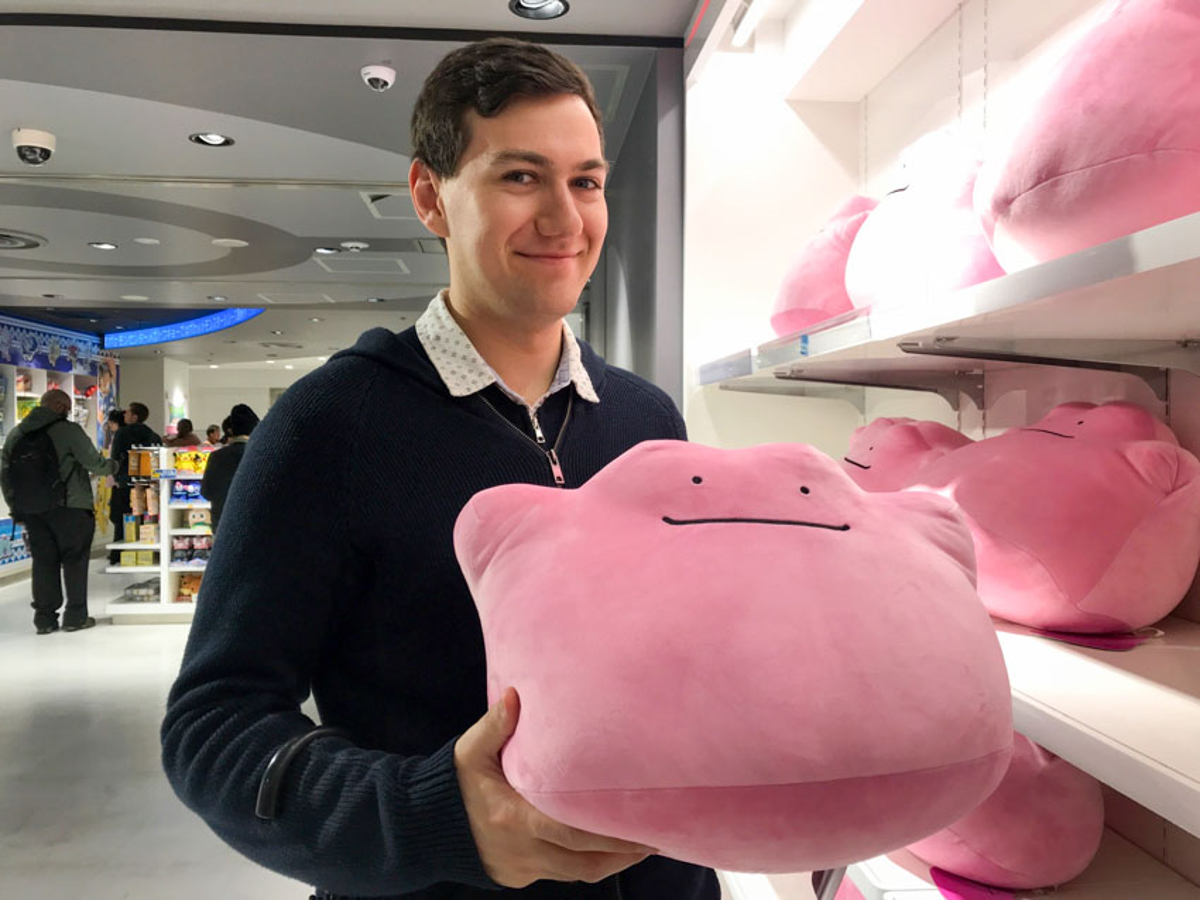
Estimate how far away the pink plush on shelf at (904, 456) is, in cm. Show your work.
Endpoints: (858, 484), (945, 425)
True size ≈ 17.1 cm
Apparent size = sqrt((945 - 858)^2 + (484 - 425)^2) = 105 px
Focal length ≈ 830 px
Distance = focal length * true size / apparent size = 830 * 17.1 / 105 = 135.2 cm
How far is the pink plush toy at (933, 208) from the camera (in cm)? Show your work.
Endpoints: (933, 134), (933, 295)
True size ≈ 23.0 cm
Apparent size = 295 - 134 = 161 px
Distance = focal length * true size / apparent size = 830 * 23.0 / 161 = 118.6 cm
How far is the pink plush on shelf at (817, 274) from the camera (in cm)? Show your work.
Endpoints: (877, 200), (776, 335)
True size ≈ 32.2 cm
Apparent size = sqrt((877 - 776)^2 + (335 - 200)^2) = 169 px
Distance = focal length * true size / apparent size = 830 * 32.2 / 169 = 158.1 cm
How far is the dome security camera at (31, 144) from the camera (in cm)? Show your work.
Endpoints: (12, 142), (56, 142)
True size ≈ 16.9 cm
Apparent size = 56 - 12 = 44 px
Distance = focal length * true size / apparent size = 830 * 16.9 / 44 = 318.8 cm
